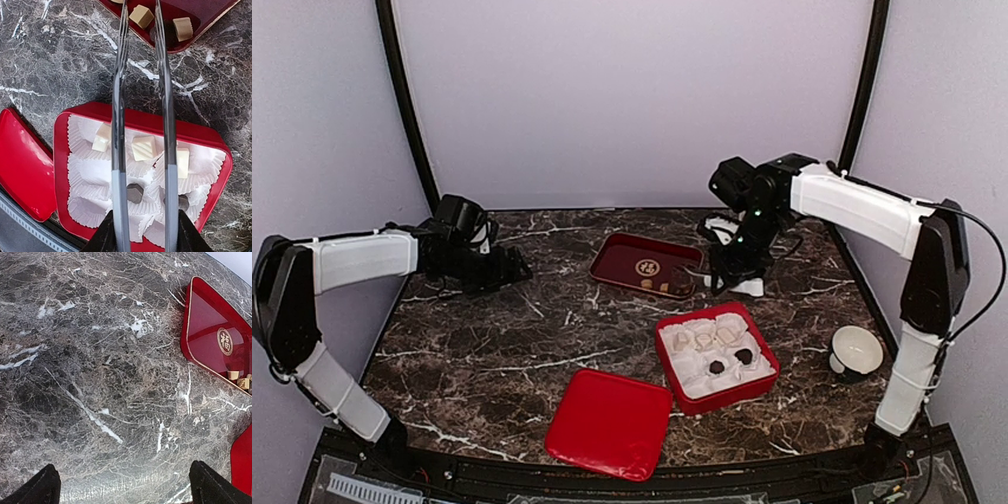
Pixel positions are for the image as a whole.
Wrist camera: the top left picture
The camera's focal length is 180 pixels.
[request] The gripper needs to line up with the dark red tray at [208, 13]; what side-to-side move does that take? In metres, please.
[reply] 0.069 m right.
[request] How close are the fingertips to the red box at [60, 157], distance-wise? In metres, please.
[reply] 0.146 m.
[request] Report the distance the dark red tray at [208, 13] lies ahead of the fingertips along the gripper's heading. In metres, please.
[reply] 0.141 m.
